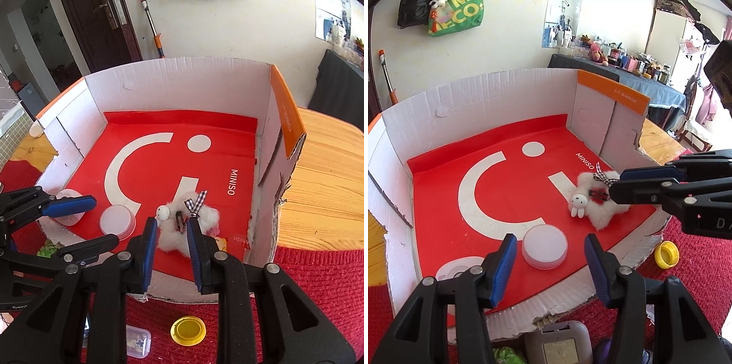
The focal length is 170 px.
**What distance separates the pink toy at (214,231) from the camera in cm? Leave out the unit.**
14.1

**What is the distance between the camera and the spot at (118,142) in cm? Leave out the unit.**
25.8

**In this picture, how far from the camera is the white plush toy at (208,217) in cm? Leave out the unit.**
13.8

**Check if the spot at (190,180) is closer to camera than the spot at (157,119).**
yes

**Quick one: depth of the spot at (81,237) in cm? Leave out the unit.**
17.1

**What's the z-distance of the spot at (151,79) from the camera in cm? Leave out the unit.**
20.4

